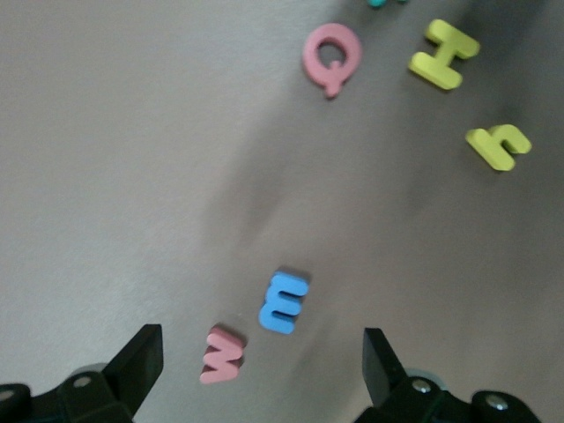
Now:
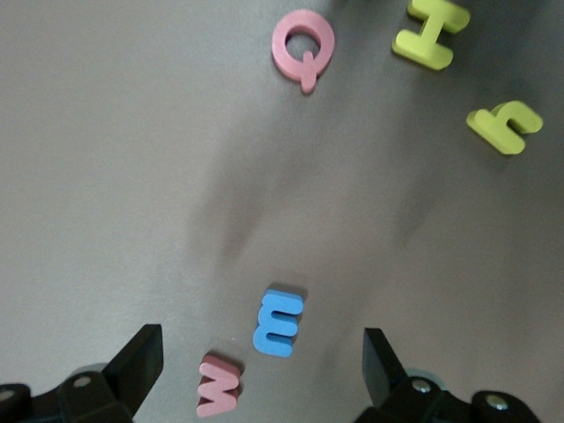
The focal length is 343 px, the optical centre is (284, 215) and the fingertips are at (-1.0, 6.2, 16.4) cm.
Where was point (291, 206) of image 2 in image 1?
[305, 198]
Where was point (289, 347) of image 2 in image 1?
[291, 325]
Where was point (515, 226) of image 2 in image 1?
[500, 233]
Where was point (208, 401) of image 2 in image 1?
[212, 369]
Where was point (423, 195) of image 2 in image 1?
[423, 199]
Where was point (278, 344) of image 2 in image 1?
[281, 321]
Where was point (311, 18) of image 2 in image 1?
[342, 31]
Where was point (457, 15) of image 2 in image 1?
[468, 44]
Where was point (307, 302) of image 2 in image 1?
[311, 285]
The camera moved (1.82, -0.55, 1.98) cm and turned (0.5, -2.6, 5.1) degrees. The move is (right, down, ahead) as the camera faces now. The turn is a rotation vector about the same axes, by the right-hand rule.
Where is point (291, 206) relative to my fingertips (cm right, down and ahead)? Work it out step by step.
In image 1: (305, 198)
Lens distortion: small
Corrected for the turn = (305, 198) rotated by (-0.5, 2.6, -5.1) degrees = (319, 198)
Disparity in x = 319 - 291 = 28 px
Pixels from centre = 319 - 284 = 35 px
Depth = (focal length · move right - pixels from centre · move ahead) / disparity = (343 · 1.82 - 35 · 1.98) / 28 = (624.26 - 69.3) / 28 = 554.96 / 28 = 19.8 cm
Right of the camera = (x - centre x) · depth / focal length = (291 - 284) · 19.8 / 343 = 0.4 cm
Down from the camera = (y - centre y) · depth / focal length = (206 - 215) · 19.8 / 343 = -0.5 cm
From the fingertips = (right, down, depth) - fingertips = (0.4, -0.5, 19.8) - (-1.0, 6.2, 16.4) = (1.4, -6.7, 3.4) cm
Would closing now pinch that exact spot? no
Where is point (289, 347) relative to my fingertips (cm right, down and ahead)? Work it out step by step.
In image 1: (291, 325)
Lens distortion: small
Corrected for the turn = (291, 325) rotated by (-0.5, 2.6, -5.1) degrees = (317, 327)
Disparity in x = 317 - 289 = 28 px
Pixels from centre = 317 - 284 = 33 px
Depth = (focal length · move right - pixels from centre · move ahead) / disparity = (343 · 1.82 - 33 · 1.98) / 28 = (624.26 - 65.34) / 28 = 558.92 / 28 = 20.0 cm
Right of the camera = (x - centre x) · depth / focal length = (289 - 284) · 20.0 / 343 = 0.3 cm
Down from the camera = (y - centre y) · depth / focal length = (347 - 215) · 20.0 / 343 = 7.7 cm
From the fingertips = (right, down, depth) - fingertips = (0.3, 7.7, 20.0) - (-1.0, 6.2, 16.4) = (1.3, 1.5, 3.6) cm
Would closing now pinch that exact spot? no
